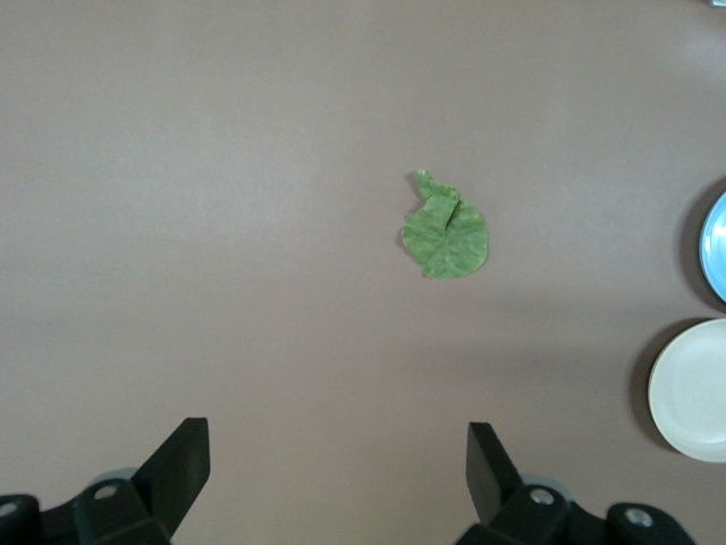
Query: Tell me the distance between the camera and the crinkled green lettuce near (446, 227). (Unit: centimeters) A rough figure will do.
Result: 59 cm
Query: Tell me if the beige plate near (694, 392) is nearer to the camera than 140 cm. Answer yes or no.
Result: yes
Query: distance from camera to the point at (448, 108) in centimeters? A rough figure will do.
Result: 58 cm
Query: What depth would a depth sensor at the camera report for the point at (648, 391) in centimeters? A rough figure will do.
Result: 60 cm
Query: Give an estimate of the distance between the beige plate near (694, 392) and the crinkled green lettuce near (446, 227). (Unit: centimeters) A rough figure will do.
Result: 42 cm
